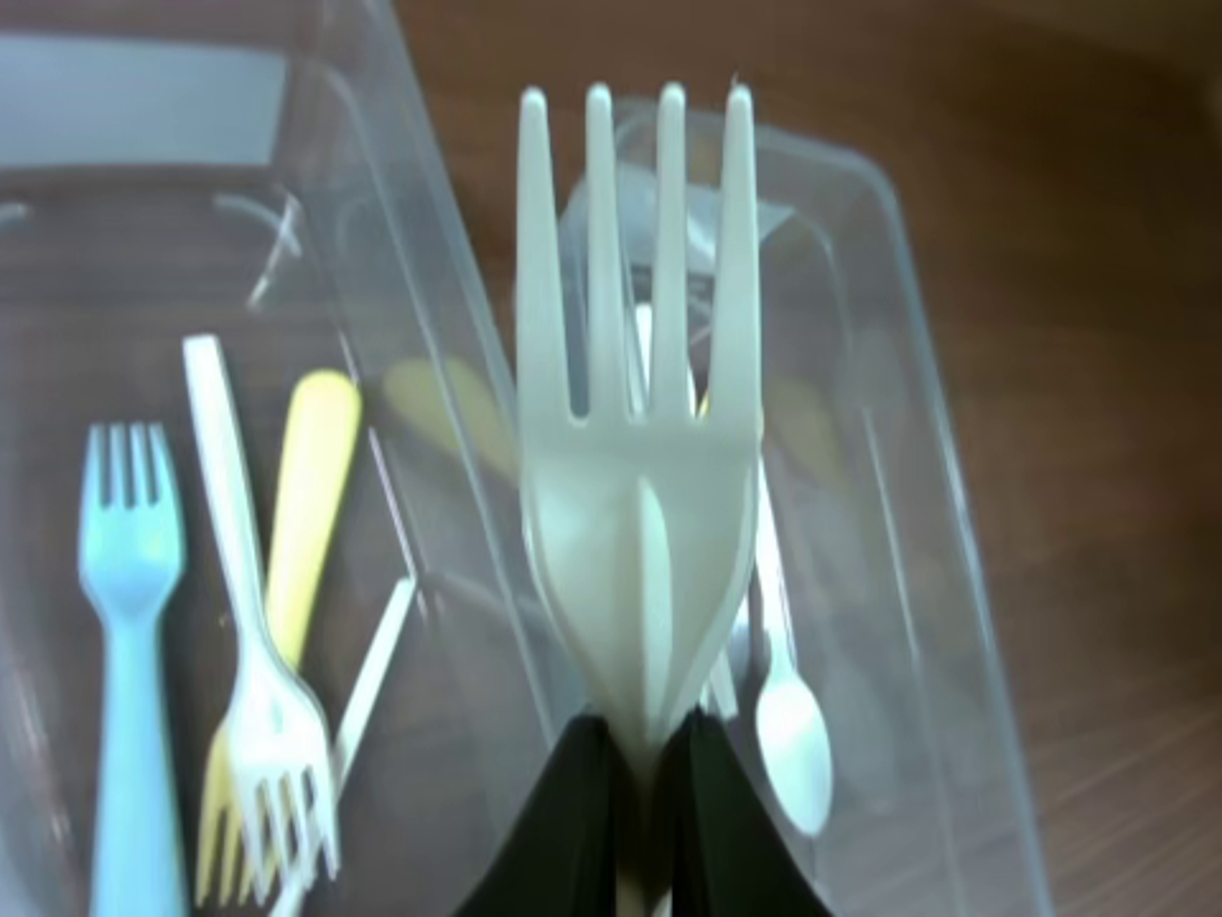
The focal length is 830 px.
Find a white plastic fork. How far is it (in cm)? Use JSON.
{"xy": [635, 475], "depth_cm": 9.4}
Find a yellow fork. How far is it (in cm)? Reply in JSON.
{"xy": [324, 416], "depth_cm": 27.7}
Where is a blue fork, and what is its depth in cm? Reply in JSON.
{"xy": [131, 531], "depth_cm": 24.9}
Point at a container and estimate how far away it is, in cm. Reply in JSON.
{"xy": [922, 849], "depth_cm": 37.4}
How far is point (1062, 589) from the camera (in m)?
0.48
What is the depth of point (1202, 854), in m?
0.48
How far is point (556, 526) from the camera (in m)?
0.09
